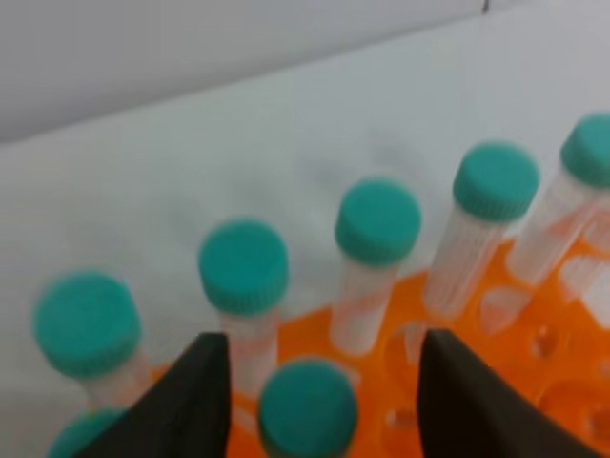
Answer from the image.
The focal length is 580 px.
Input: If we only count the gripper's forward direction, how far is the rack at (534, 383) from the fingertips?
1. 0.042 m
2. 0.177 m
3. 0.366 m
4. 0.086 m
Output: 4.
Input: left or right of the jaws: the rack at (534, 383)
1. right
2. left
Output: 1.
